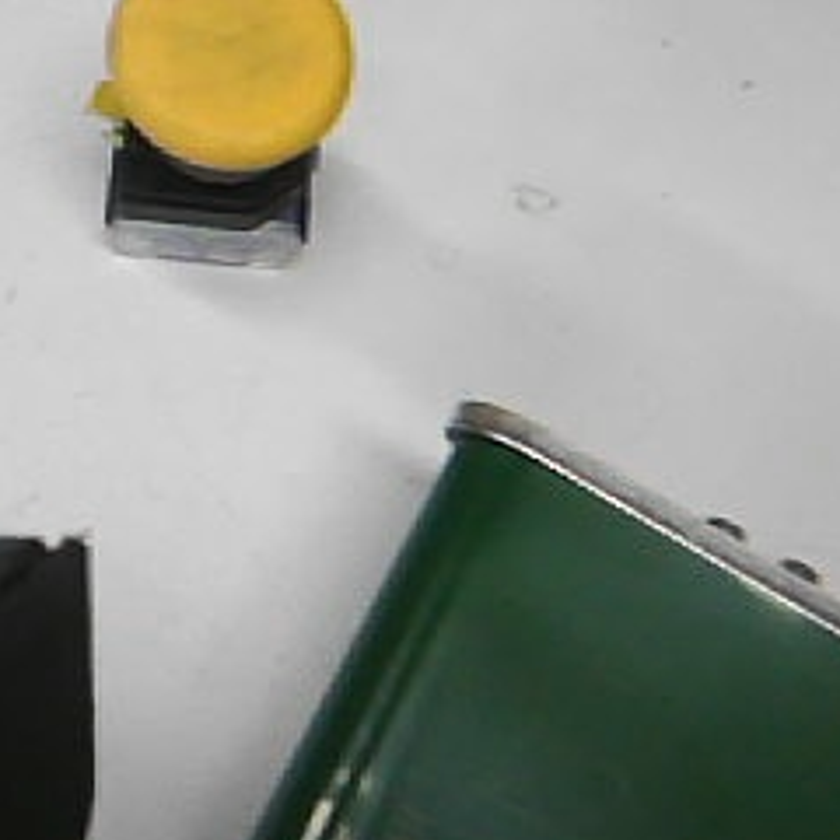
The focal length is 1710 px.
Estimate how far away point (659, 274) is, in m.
0.351
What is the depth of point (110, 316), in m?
0.323
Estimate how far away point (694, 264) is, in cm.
35.4
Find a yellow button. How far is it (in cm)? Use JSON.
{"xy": [232, 43], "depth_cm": 26.5}
